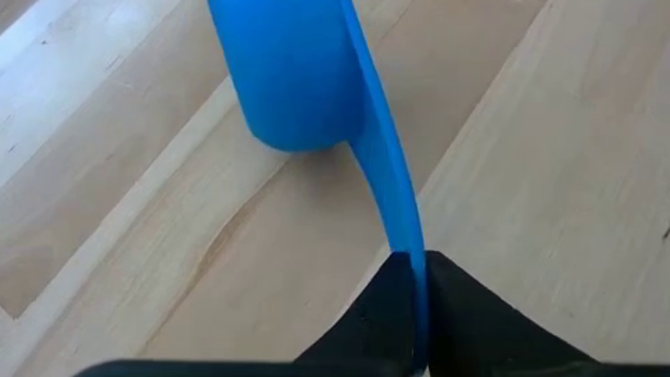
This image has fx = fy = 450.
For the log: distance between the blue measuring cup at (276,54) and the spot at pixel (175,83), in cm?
10.8
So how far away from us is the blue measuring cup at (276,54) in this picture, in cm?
13.2
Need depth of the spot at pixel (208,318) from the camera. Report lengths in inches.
6.8
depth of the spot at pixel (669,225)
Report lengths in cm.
15.1
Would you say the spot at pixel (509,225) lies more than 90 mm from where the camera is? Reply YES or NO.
YES
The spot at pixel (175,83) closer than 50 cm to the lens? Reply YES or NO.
YES
